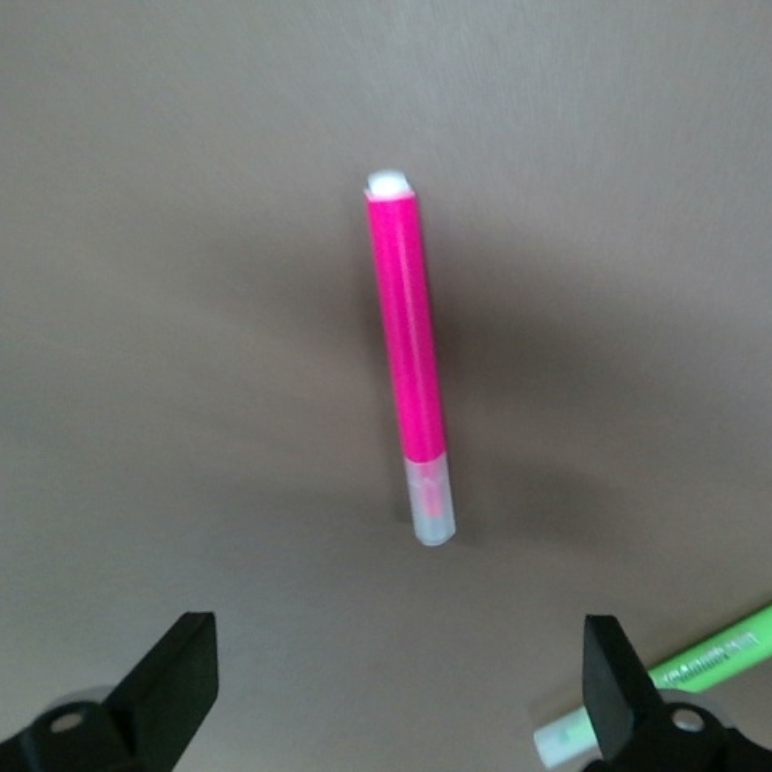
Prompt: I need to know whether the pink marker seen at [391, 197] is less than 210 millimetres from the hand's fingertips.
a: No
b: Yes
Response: b: Yes

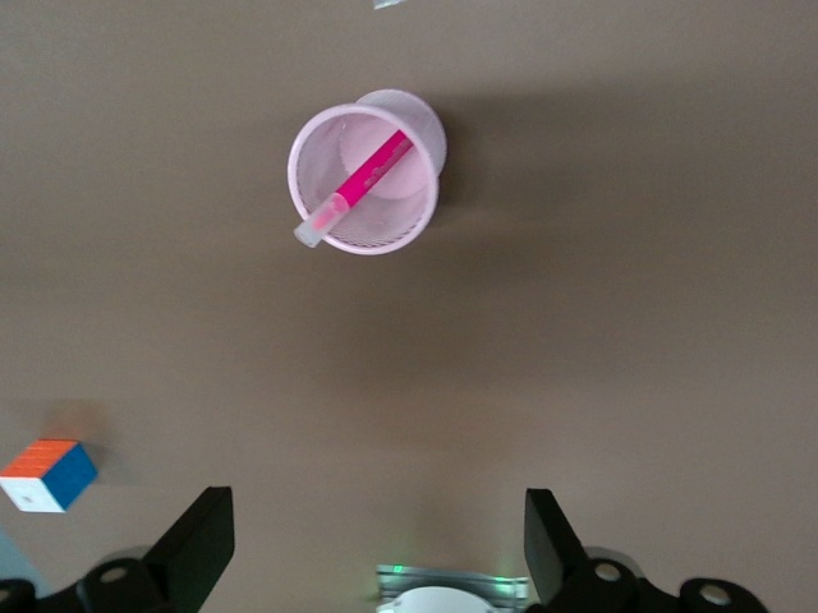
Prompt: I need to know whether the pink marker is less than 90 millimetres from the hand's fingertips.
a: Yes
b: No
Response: b: No

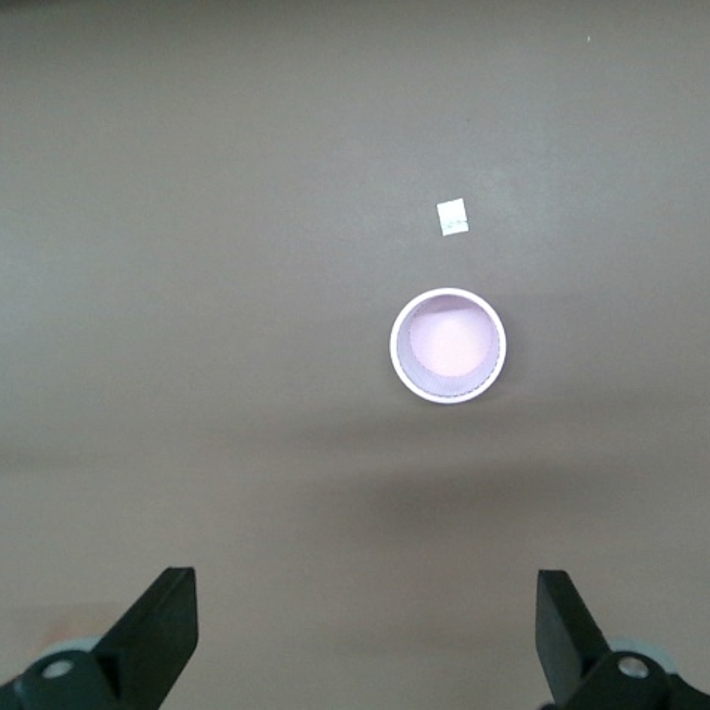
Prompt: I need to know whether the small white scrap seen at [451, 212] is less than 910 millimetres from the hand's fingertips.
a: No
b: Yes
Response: b: Yes

